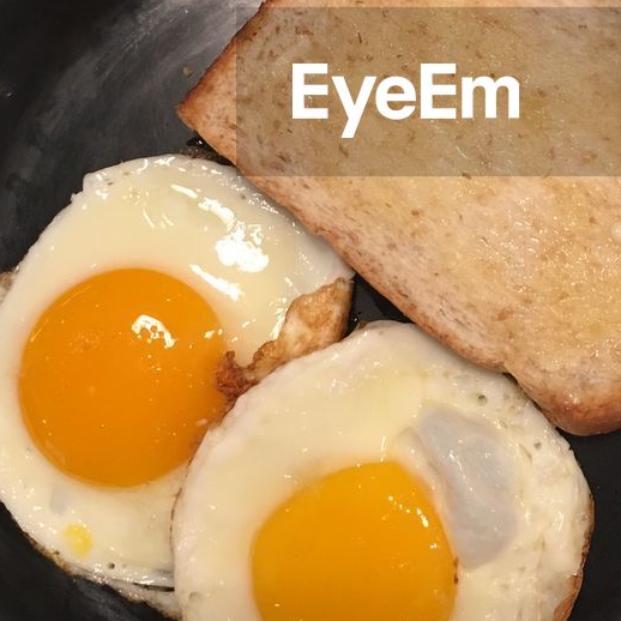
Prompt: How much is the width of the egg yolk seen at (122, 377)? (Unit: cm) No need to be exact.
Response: About 4cm across.

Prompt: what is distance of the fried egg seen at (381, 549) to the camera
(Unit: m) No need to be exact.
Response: 0.29m from the camera.

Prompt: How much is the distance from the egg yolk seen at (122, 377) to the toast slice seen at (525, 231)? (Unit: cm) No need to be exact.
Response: My estimate is 9cm.

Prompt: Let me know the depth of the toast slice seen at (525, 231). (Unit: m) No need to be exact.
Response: I'd estimate 0.30m.

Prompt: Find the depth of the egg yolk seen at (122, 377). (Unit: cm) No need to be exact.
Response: The egg yolk seen at (122, 377) sits about 30cm away.

